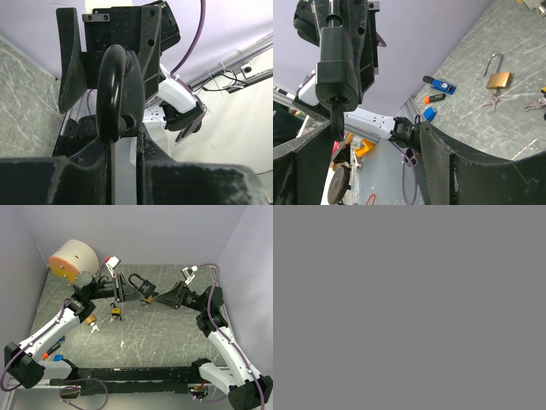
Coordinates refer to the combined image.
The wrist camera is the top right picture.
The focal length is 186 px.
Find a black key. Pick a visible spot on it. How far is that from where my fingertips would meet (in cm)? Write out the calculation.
Where the fingertips would meet: pixel (378, 124), depth ~ 14.9 cm
Black key: pixel (337, 118), depth ~ 13.4 cm
Ahead = object depth - fingertip depth = 13.4 - 14.9 = -1.5 cm
Right of the fingertips ~ -2.9 cm
Down from the fingertips ~ -0.6 cm
Distance = sqrt(ahead**2 + right**2 + down**2) = sqrt((-1.5)**2 + (-2.9)**2 + (-0.6)**2) = 3.3 cm
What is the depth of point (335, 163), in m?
1.865
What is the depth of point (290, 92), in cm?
87.9
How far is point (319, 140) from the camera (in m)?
0.108
